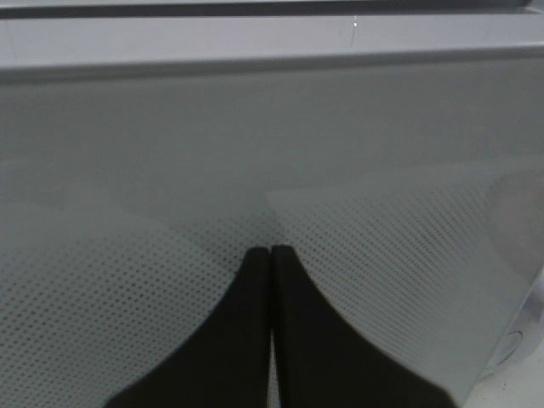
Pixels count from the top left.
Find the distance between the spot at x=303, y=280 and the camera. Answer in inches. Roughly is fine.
About 4 inches

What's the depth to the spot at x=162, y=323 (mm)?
About 126 millimetres

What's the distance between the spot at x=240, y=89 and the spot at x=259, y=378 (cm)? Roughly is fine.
About 7 centimetres

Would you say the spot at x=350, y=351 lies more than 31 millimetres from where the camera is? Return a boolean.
True

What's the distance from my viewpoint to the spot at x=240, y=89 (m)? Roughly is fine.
About 0.10 metres

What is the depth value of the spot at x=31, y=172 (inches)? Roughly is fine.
About 4 inches

